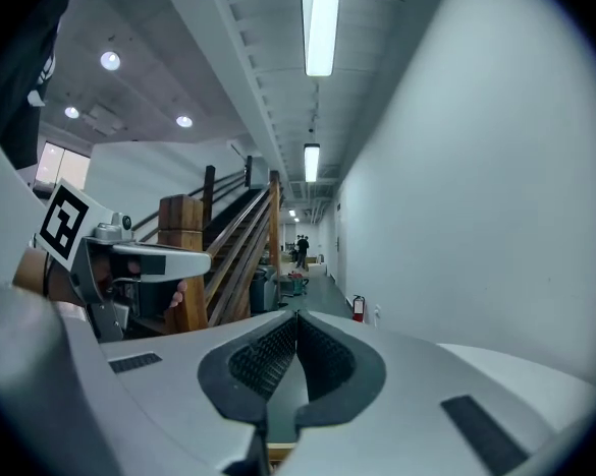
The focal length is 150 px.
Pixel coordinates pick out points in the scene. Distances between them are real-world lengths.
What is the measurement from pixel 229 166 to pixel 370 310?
14.459ft

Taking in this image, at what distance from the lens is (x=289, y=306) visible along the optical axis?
2.575m

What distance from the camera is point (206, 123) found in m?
2.152

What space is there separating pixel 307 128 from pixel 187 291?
2.306 meters

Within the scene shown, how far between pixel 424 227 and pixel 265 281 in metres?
1.811

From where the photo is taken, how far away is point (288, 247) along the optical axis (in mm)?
4831

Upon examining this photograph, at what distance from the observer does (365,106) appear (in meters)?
1.373

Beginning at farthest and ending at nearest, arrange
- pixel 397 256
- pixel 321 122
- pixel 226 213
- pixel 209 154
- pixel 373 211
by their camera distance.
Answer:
pixel 226 213
pixel 209 154
pixel 321 122
pixel 373 211
pixel 397 256

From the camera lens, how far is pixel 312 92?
1267 millimetres

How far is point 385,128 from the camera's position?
105.6 cm

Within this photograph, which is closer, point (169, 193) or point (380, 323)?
point (380, 323)

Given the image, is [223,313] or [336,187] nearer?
[223,313]

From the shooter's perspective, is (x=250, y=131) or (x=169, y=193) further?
(x=169, y=193)

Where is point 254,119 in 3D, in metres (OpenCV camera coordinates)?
(-0.493, -1.335, 1.445)

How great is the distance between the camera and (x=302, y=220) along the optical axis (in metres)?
5.032

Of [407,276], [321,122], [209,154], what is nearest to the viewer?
[407,276]

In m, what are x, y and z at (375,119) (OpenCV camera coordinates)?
(0.770, -1.176, 1.208)

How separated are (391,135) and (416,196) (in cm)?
59.3

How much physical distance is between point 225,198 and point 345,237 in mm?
3083

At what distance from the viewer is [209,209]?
9.530 feet

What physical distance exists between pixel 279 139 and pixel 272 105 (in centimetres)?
70.1

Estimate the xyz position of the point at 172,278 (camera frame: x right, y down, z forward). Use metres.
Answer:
(-0.125, 0.041, 0.127)

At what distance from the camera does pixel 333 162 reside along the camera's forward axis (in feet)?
9.447
